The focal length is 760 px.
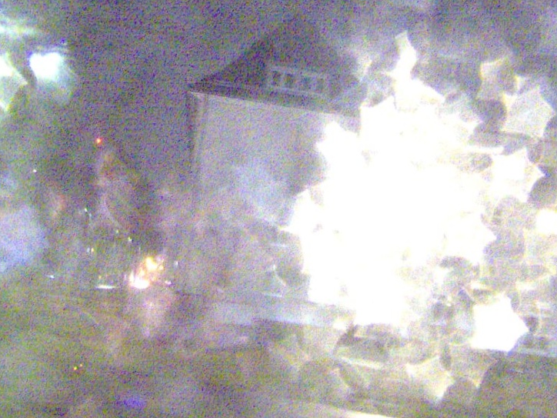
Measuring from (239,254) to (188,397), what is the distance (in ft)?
106

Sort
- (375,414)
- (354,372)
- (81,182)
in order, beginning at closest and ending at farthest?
(375,414) → (354,372) → (81,182)

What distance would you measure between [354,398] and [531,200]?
118ft

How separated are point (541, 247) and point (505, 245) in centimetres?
220

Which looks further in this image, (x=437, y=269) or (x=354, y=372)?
(x=437, y=269)

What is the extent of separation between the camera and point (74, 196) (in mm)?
19074

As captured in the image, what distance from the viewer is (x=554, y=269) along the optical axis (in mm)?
44306

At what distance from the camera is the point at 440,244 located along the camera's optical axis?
43.6m

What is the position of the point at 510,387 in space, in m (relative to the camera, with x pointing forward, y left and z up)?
(16.61, -5.19, -3.83)

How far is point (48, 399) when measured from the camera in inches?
336

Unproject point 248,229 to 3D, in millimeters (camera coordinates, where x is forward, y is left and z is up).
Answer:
(42491, 1700, -1119)

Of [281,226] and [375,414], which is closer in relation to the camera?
[375,414]

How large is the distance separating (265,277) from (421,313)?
9254mm

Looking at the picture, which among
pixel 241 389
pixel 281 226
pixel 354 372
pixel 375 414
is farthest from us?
pixel 281 226

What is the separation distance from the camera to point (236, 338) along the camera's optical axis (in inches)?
732

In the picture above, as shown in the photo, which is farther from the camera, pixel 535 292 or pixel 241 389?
pixel 535 292

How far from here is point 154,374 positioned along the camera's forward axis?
39.2 feet

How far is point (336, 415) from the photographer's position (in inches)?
389

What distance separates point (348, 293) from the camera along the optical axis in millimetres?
42805

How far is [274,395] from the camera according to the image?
36.6ft

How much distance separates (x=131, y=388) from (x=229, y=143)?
33.4 metres

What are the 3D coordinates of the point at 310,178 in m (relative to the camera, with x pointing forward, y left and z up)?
(43.18, -1.81, 1.55)

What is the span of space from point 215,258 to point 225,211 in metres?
4.02
